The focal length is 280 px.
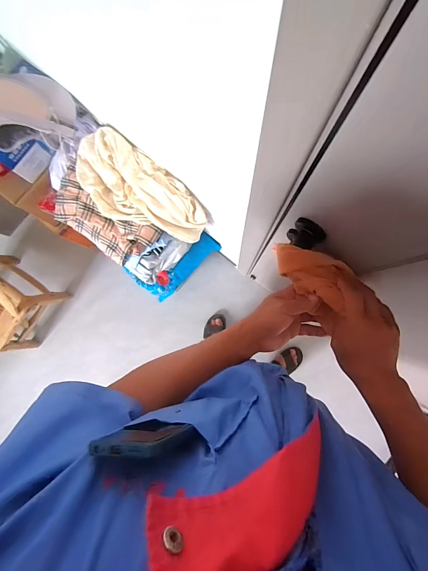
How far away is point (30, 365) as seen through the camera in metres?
1.61

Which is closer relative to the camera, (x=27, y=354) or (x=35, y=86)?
(x=35, y=86)

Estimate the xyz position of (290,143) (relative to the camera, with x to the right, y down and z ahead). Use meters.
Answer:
(0.078, -0.144, 0.289)

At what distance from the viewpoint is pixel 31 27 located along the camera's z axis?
3.138 ft

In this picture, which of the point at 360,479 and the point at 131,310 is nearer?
the point at 360,479

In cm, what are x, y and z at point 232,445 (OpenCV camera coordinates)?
(1.6, 13.9, 24.9)

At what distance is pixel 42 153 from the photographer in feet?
2.96

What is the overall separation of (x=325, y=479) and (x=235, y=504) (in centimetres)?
11.0

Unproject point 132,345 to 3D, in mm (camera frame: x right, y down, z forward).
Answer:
(-480, 352, 1669)

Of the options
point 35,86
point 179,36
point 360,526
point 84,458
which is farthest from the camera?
point 179,36

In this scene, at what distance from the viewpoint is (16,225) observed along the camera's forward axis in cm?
171.8

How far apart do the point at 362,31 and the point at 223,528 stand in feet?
0.98

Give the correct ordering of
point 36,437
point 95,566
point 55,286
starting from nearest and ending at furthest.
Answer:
1. point 95,566
2. point 36,437
3. point 55,286

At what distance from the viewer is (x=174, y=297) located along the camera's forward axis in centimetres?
162.1

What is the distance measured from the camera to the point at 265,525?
0.18 m

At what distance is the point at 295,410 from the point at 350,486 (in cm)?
9.4

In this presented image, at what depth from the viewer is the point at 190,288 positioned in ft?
5.25

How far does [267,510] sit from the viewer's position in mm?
185

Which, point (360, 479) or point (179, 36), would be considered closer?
point (360, 479)

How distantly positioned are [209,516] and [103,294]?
1594mm

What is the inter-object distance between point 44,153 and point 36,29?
452mm

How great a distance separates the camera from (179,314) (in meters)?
1.63

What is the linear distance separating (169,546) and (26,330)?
5.217ft
